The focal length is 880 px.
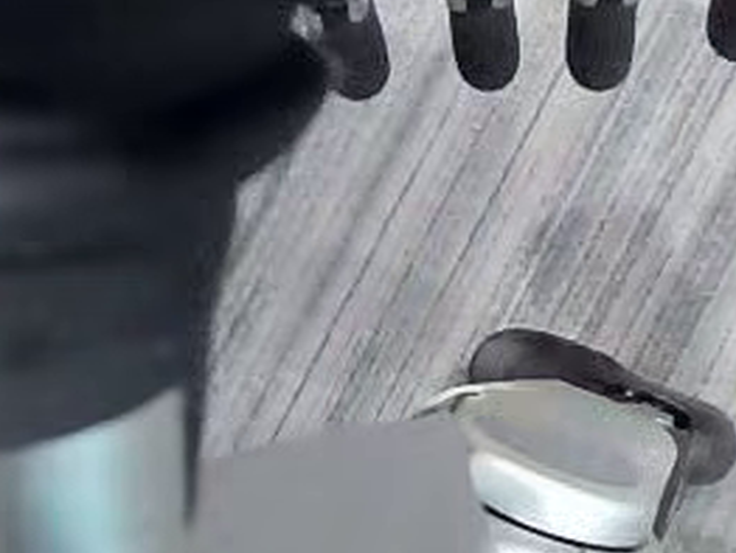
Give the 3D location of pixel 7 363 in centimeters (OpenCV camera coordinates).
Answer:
(-2.5, 0.6, 6.5)

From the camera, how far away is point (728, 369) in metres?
0.583

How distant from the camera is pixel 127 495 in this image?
0.246 feet

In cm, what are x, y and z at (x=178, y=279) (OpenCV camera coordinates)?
(-1.4, 0.0, 6.9)

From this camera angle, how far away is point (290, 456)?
0.212 m

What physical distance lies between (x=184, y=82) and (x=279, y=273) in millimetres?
619

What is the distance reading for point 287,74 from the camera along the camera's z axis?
67mm

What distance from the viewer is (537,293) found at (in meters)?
0.623

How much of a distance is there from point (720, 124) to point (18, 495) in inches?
23.36

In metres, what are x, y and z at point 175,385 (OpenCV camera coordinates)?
(-0.015, 0.009, 0.075)

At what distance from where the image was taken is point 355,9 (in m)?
0.162

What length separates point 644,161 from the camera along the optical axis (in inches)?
23.70

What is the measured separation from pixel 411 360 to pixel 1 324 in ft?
1.939

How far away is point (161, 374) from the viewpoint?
0.237 feet

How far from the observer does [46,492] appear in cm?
7.2
